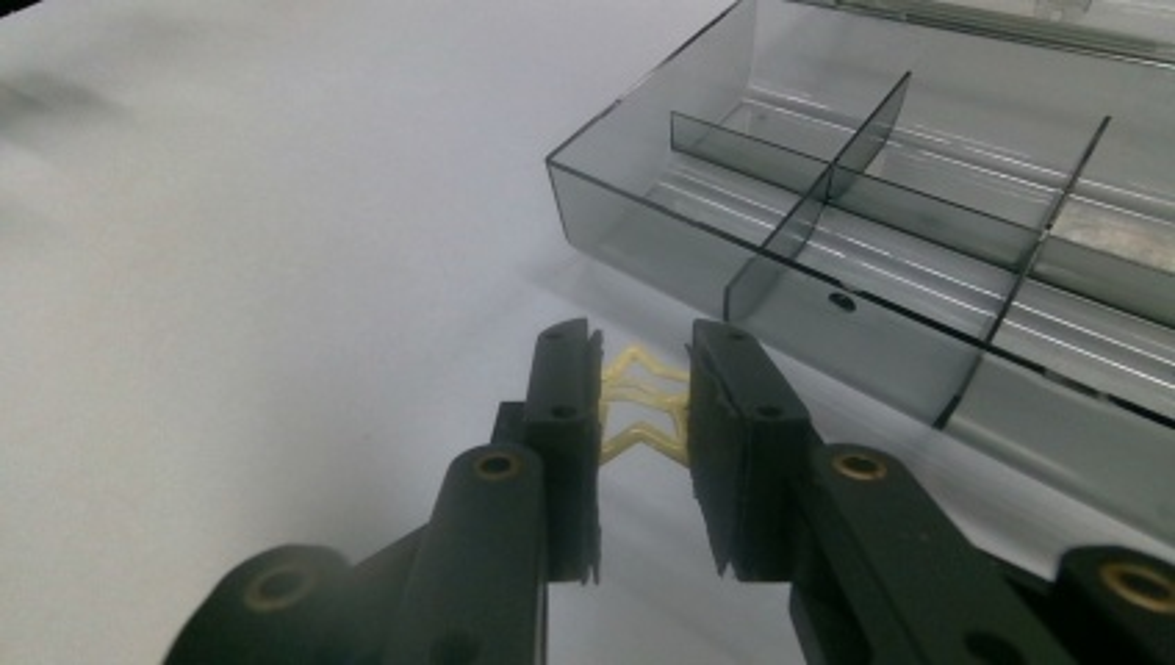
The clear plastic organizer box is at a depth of seven inches.
